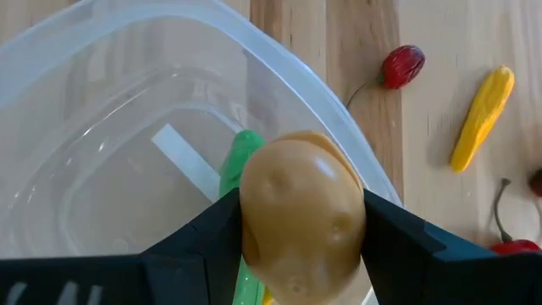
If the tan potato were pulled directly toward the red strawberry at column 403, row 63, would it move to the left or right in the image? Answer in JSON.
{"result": "right"}

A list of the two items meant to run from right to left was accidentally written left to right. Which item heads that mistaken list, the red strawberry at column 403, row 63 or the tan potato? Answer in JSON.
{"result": "the tan potato"}

